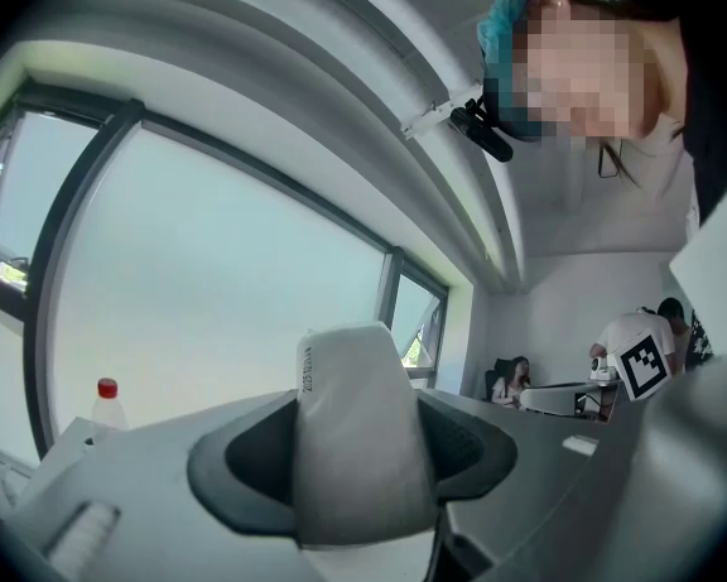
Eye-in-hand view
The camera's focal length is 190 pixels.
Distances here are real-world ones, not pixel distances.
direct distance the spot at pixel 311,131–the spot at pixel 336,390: 82.5 centimetres.
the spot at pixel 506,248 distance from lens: 147.5 centimetres.
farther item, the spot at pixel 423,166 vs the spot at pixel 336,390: The spot at pixel 423,166.
